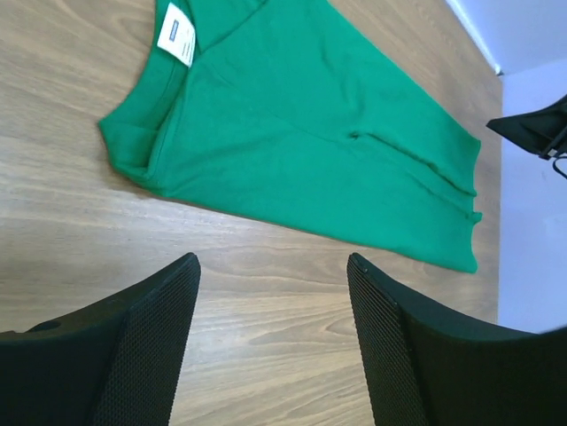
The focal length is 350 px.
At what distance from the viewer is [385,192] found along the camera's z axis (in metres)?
0.432

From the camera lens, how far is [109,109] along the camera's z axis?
0.702 ft

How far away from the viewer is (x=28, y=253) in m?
0.185

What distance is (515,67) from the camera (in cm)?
80.7

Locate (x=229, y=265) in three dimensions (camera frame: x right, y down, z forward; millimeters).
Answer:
(-45, 38, 274)

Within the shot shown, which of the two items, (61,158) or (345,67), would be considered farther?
(345,67)

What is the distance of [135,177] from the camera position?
0.213m

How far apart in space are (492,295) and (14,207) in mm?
814

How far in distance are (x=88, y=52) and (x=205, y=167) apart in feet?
0.321

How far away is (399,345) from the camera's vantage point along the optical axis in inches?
3.25

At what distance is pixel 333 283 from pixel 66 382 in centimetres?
31.7

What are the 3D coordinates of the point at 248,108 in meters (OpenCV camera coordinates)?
(-0.031, -0.089, 0.281)

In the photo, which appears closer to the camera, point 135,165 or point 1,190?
point 1,190

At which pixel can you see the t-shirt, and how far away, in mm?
(310,133), 334 mm

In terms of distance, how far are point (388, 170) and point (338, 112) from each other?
11.5cm

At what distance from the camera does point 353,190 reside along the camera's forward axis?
38.2 centimetres

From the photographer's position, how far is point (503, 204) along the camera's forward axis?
0.784 m
